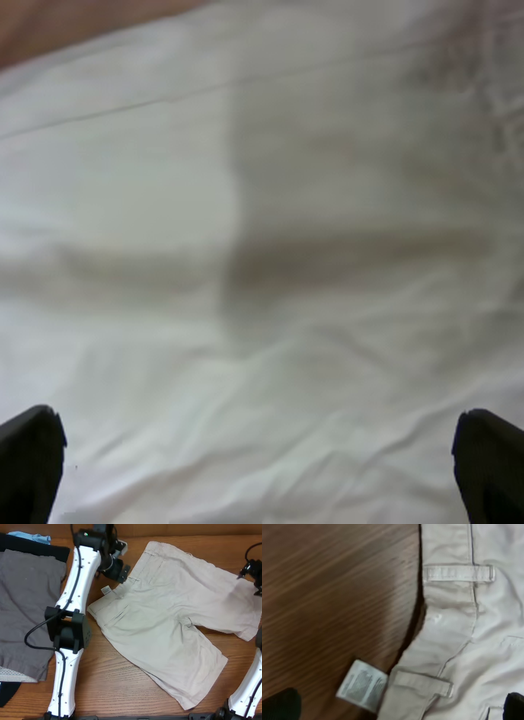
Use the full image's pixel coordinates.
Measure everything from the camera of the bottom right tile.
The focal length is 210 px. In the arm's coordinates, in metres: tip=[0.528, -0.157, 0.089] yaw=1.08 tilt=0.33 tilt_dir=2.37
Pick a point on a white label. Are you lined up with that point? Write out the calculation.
White label: at (362, 684)
Where the gripper would land: (392, 647)
Gap right in the picture ~ -0.028 m
Gap up in the picture ~ -0.034 m
Picture right, in the arm's axes = (cos(yaw), sin(yaw)) = (cos(1.08), sin(1.08)) = (0.471, 0.882)
Picture up, in the arm's axes = (-sin(yaw), cos(yaw)) = (-0.882, 0.471)
Move = gap right * picture right + gap up * picture up = -0.028 * (0.471, 0.882) + (-0.034) * (-0.882, 0.471) = (0.017, -0.041) m
Target = tip + move = (0.528, -0.157) + (0.017, -0.041) = (0.545, -0.198) m
Length of the move = sqrt(0.017**2 + (-0.041)**2) = 0.044 m
Lined up (within 0.02 m)? 0.044 >= 0.02, so no
